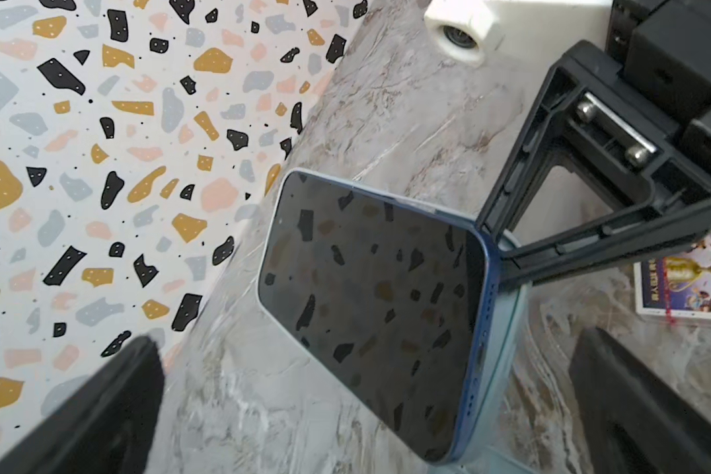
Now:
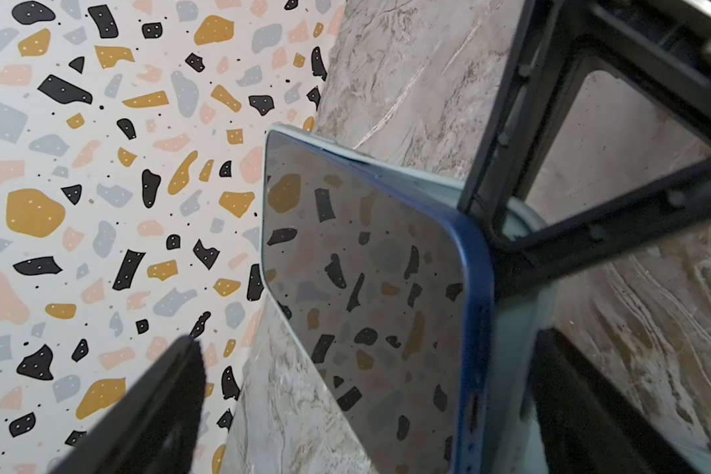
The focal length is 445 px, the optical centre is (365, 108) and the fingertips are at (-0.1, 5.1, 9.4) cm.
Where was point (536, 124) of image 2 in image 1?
[525, 186]
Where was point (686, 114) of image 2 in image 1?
[608, 190]
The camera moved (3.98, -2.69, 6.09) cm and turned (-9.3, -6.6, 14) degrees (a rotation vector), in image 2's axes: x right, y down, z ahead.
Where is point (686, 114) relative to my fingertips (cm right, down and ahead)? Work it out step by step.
Same point in image 1: (608, 190)
Lens distortion: small, but non-square pixels can throw off triangulation
Estimated depth ≈ 10.1 cm
Right of the camera = (x − centre x) × depth ÷ focal length = (686 − 365) × 10.1 ÷ 445 = 7.3 cm
Down from the camera = (y − centre y) × depth ÷ focal length = (114 − 108) × 10.1 ÷ 445 = 0.1 cm
From the fingertips = (right, down, depth) − fingertips = (7.3, 0.1, 10.1) − (-0.1, 5.1, 9.4) = (7.4, -5.0, 0.7) cm
Between the fingers? no
